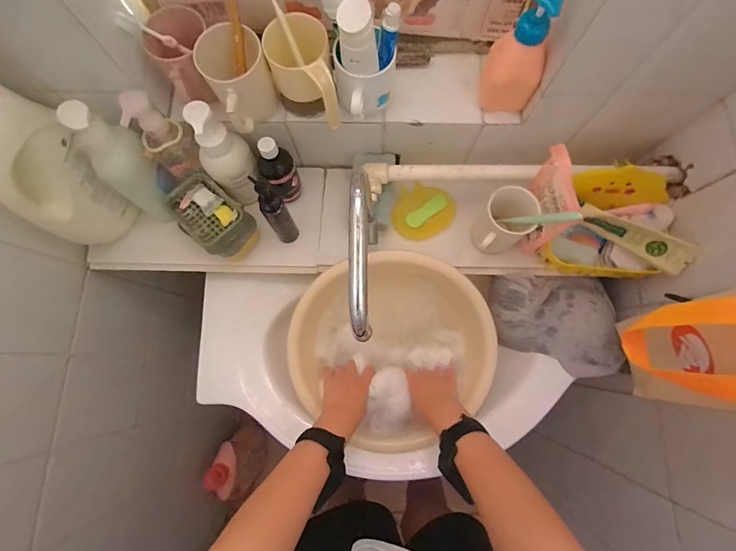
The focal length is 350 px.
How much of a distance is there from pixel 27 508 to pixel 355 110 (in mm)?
751

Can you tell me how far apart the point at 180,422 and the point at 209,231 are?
59.6 centimetres

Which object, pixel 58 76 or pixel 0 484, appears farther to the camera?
pixel 0 484

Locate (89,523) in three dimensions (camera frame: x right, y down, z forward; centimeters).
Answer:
(-50.7, 45.4, 64.4)

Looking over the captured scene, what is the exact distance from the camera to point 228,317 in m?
0.613

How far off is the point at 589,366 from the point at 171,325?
889 mm

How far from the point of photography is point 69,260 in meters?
0.590

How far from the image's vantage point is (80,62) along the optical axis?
1.412ft

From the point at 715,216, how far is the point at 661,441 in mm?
354

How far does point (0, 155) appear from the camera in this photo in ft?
1.379

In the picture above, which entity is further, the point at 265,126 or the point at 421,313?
the point at 421,313

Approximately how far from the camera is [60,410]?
1.880 feet

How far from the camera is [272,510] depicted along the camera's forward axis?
343 mm

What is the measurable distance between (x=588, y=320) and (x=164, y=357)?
0.895m

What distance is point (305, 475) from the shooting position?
1.268 feet

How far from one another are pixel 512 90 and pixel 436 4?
0.513ft

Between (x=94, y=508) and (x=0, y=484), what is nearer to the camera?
(x=0, y=484)

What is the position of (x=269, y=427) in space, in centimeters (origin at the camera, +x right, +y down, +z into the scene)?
(-15.8, 24.6, 56.5)

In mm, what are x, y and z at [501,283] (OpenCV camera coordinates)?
(226, 14, 589)

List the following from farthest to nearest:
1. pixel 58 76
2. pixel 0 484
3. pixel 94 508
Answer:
pixel 94 508 > pixel 0 484 > pixel 58 76

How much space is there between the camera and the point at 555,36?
1.386 ft

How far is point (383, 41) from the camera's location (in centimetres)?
43.7

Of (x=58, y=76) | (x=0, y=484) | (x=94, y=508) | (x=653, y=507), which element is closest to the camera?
(x=58, y=76)
